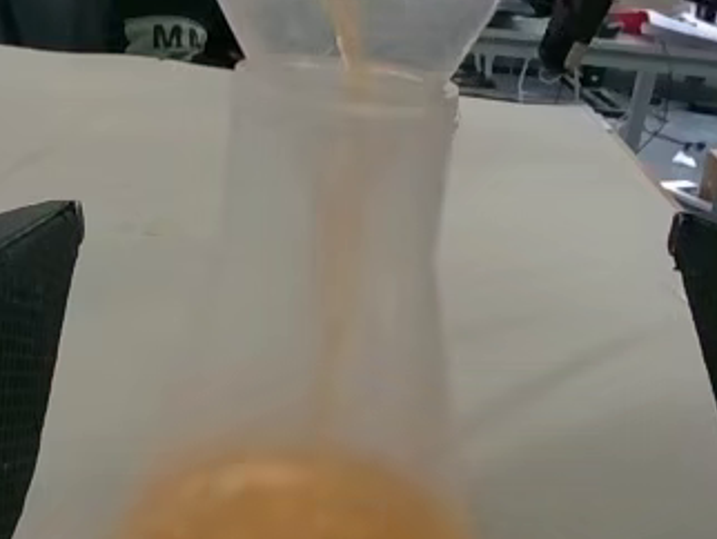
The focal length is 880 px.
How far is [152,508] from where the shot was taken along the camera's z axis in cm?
24.8

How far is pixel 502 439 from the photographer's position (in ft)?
1.001

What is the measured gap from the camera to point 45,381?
0.292ft

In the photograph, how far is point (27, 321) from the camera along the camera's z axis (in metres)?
0.082

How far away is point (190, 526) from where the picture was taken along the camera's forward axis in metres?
0.244

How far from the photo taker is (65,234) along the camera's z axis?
9.5 cm

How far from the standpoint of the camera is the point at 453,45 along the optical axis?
0.534 ft
